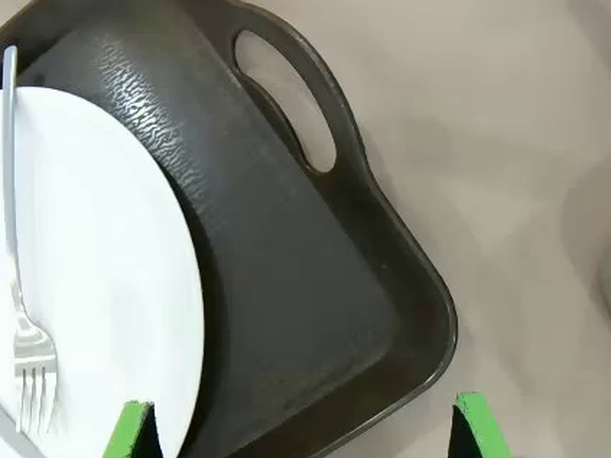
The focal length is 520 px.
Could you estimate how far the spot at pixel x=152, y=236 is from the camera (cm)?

23.3

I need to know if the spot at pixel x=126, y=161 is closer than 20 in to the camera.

Yes

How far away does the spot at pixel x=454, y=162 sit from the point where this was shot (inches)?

9.7

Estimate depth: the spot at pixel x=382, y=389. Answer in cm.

21.7

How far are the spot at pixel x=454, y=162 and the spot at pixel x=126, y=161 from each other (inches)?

6.2

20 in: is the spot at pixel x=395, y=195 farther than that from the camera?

No

